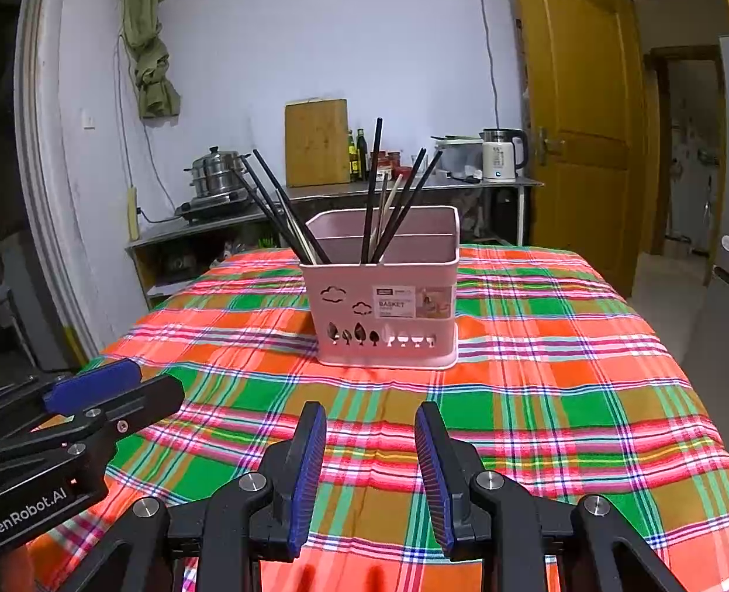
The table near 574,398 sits 10.7 in from the camera.
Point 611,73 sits 50.5 in from the camera.
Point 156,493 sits 8.7 in from the camera.
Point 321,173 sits 68.1 in from the camera.
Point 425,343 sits 13.5 in from the camera.
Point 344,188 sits 61.0 in from the camera.
